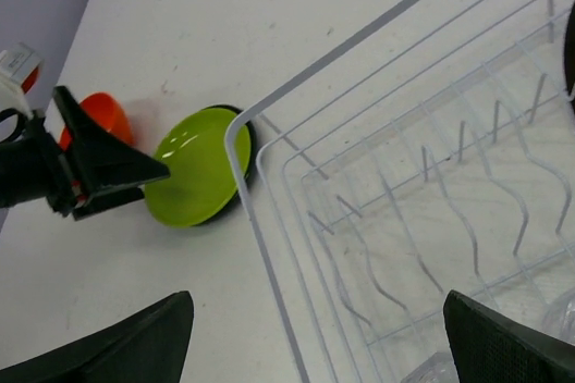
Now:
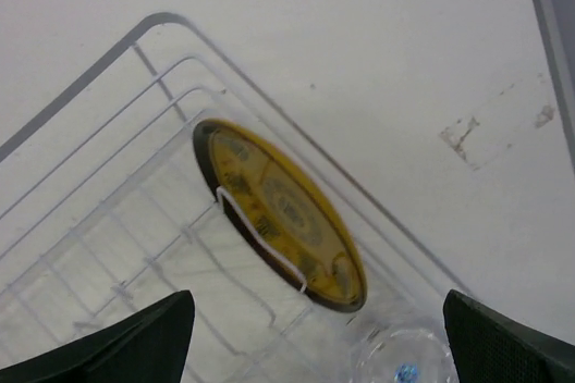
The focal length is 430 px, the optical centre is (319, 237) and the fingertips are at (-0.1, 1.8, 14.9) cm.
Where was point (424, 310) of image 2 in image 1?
out of view
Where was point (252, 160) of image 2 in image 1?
out of view
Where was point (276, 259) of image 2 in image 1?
out of view
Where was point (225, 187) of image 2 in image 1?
out of view
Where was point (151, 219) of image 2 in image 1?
[492, 105]
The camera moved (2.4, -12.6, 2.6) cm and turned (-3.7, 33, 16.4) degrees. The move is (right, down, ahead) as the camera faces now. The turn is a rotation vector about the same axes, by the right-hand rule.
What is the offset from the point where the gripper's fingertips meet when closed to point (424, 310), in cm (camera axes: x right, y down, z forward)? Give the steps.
Match in image 1: out of view, so can't triangulate
Depth by eye ≈ 33.7 cm
Right of the camera = (x − centre x) × depth ÷ focal length = (424 − 319) × 33.7 ÷ 430 = 8.2 cm
Down from the camera = (y − centre y) × depth ÷ focal length = (310 − 237) × 33.7 ÷ 430 = 5.7 cm
From the fingertips = (right, down, depth) − fingertips = (8.2, 5.7, 33.7) − (-0.1, 1.8, 14.9) = (8.3, 3.9, 18.8) cm
Would the fingertips close on that exact spot? no
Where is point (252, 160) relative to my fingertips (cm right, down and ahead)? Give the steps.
Match in image 1: out of view, so can't triangulate
Depth by eye ≈ 26.3 cm
Right of the camera = (x − centre x) × depth ÷ focal length = (252 − 319) × 26.3 ÷ 430 = -4.1 cm
Down from the camera = (y − centre y) × depth ÷ focal length = (160 − 237) × 26.3 ÷ 430 = -4.7 cm
From the fingertips = (right, down, depth) − fingertips = (-4.1, -4.7, 26.3) − (-0.1, 1.8, 14.9) = (-4.0, -6.5, 11.4) cm
Would the fingertips close on that exact spot? no
